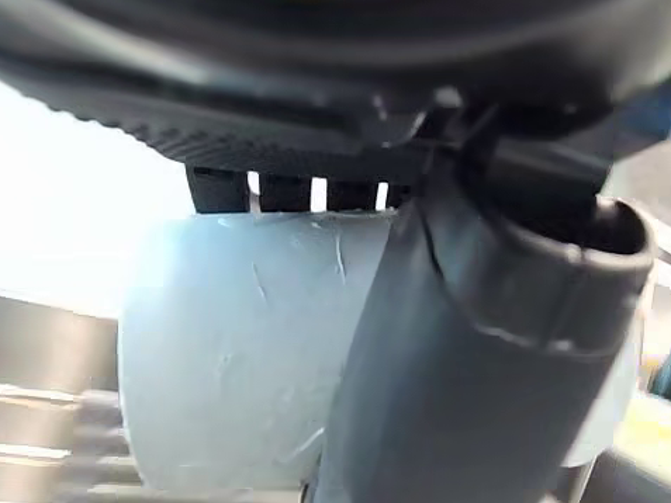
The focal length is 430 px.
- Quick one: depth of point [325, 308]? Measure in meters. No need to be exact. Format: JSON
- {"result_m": 0.09}
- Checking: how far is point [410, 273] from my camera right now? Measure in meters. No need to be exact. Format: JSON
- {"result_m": 0.06}
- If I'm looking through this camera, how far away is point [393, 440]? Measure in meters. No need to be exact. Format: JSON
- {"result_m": 0.07}
